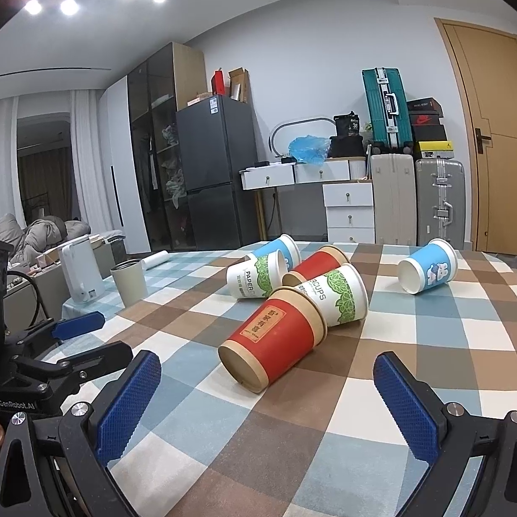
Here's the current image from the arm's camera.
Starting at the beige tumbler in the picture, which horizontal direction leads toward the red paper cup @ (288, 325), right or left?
right

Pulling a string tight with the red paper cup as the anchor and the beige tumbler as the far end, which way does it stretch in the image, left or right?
left

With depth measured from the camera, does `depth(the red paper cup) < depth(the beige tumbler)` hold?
yes

